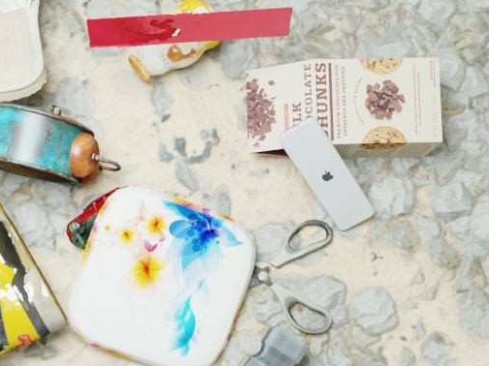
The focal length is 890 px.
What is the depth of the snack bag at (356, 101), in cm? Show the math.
Opposite edges: (246, 107), (441, 107)
Actual size parallel to the image plane ≈ 21.8 cm
Size in pixels = 441 - 246 = 195 px
Depth = focal length × actual size / size in pixels = 890 × 21.8 / 195 = 99.5 cm
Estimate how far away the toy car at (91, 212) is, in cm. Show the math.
Opposite edges: (116, 188), (79, 248)
Actual size parallel to the image plane ≈ 8.0 cm
Size in pixels = √((116 - 79)² + (248 - 188)²) = 70 px
Depth = focal length × actual size / size in pixels = 890 × 8.0 / 70 = 101.7 cm
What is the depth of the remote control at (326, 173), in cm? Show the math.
Opposite edges: (294, 126), (359, 224)
Actual size parallel to the image plane ≈ 13.0 cm
Size in pixels = √((359 - 294)² + (224 - 126)²) = 118 px
Depth = focal length × actual size / size in pixels = 890 × 13.0 / 118 = 98.1 cm
